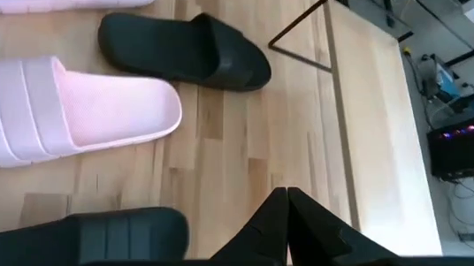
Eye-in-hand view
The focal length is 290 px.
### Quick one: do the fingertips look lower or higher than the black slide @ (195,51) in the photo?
lower

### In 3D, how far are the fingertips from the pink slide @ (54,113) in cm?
25.9 cm

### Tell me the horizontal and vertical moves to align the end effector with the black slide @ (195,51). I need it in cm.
left by 10.9 cm, up by 4.4 cm

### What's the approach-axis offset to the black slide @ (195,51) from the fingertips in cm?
33.9 cm

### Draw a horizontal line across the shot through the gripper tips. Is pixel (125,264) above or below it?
below

